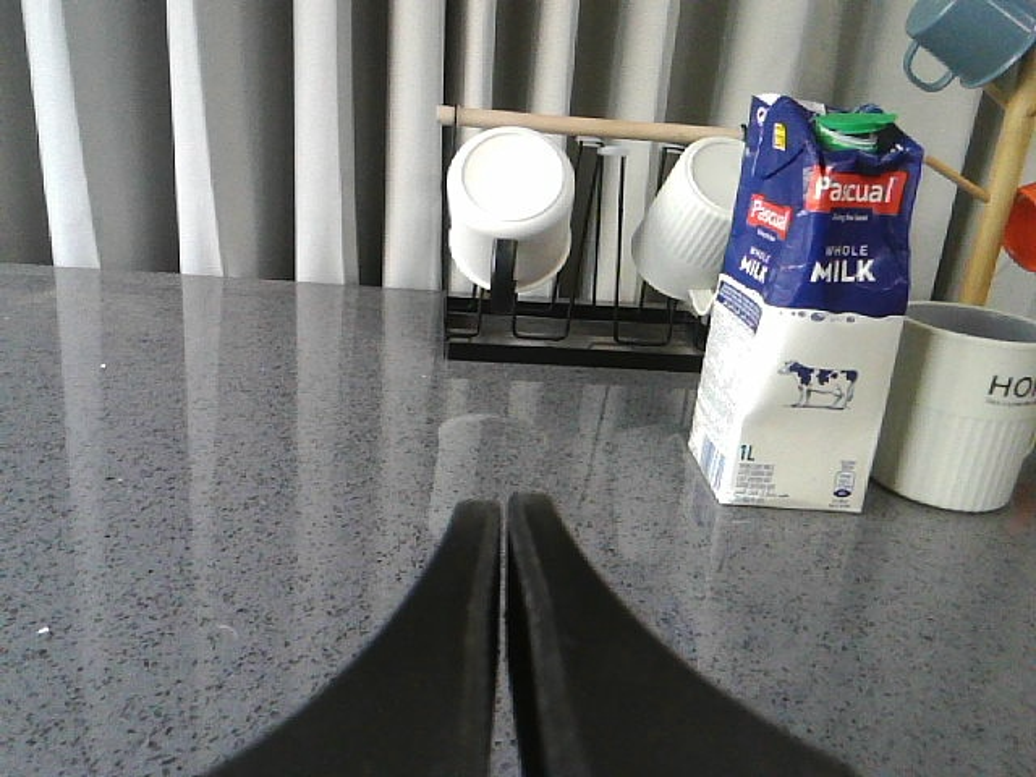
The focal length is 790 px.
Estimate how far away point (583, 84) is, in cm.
71.2
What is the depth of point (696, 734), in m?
0.063
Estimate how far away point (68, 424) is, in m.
0.450
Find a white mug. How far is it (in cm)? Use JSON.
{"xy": [959, 429], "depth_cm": 40.9}
